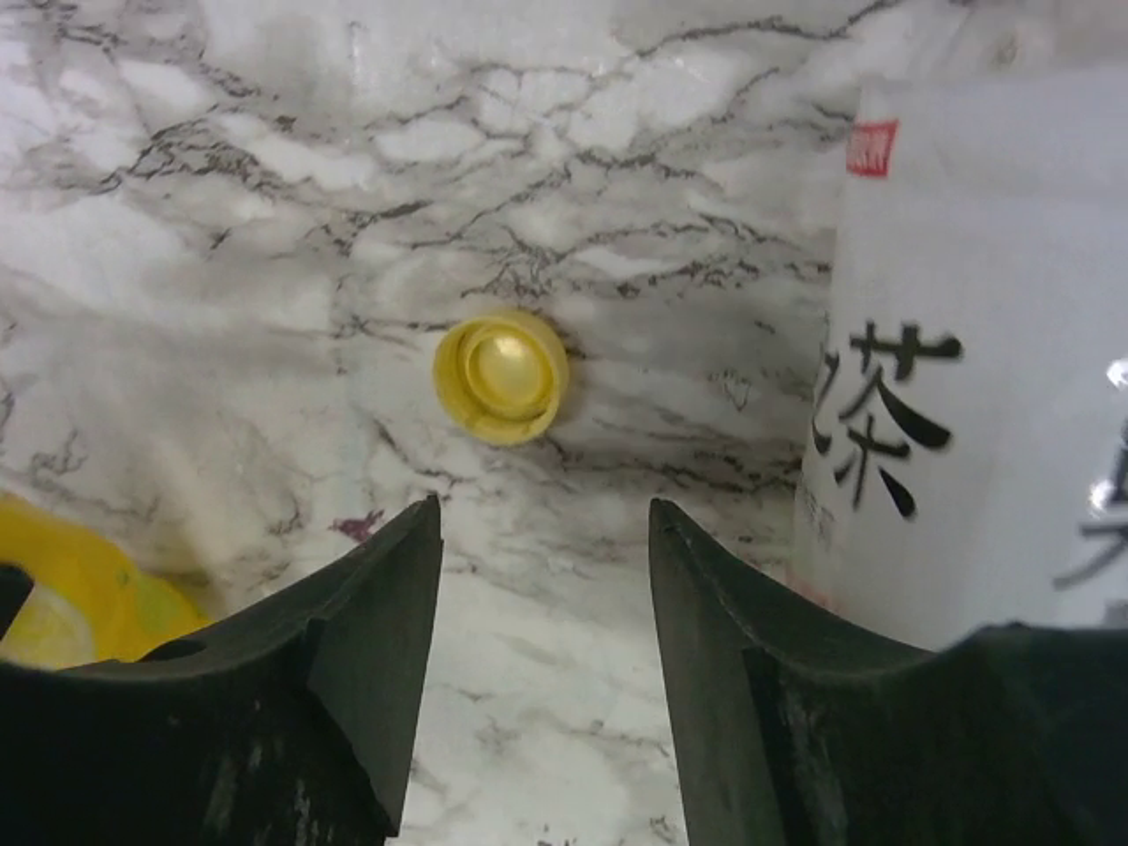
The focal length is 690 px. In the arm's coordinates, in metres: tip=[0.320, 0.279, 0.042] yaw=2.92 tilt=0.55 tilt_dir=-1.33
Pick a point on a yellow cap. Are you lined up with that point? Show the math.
Yellow cap: pixel (499, 374)
Where the gripper would land: (574, 467)
Error right in the picture ~ -0.017 m
Error up in the picture ~ 0.024 m
Picture right, in the arm's axes = (cos(yaw), sin(yaw)) = (cos(2.92), sin(2.92)) = (-0.976, 0.220)
Picture up, in the arm's axes = (-sin(yaw), cos(yaw)) = (-0.220, -0.976)
Move = error right * picture right + error up * picture up = -0.017 * (-0.976, 0.220) + 0.024 * (-0.220, -0.976) = (0.011, -0.027) m
Target = tip + move = (0.320, 0.279) + (0.011, -0.027) = (0.331, 0.252) m
Distance to move = sqrt(0.011**2 + (-0.027)**2) = 0.029 m
Lined up (within 0.02 m)? 0.029 >= 0.02, so no
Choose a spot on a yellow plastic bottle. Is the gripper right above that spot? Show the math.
Yellow plastic bottle: pixel (92, 608)
Where the gripper would land: (574, 467)
Error right in the picture ~ -0.113 m
Error up in the picture ~ -0.030 m
Picture right, in the arm's axes = (cos(yaw), sin(yaw)) = (cos(2.92), sin(2.92)) = (-0.976, 0.220)
Picture up, in the arm's axes = (-sin(yaw), cos(yaw)) = (-0.220, -0.976)
Move = error right * picture right + error up * picture up = -0.113 * (-0.976, 0.220) + (-0.030) * (-0.220, -0.976) = (0.117, 0.004) m
Target = tip + move = (0.320, 0.279) + (0.117, 0.004) = (0.437, 0.283) m
Distance to move = sqrt(0.117**2 + 0.004**2) = 0.117 m
Lined up (within 0.02 m)? 0.117 >= 0.02, so no
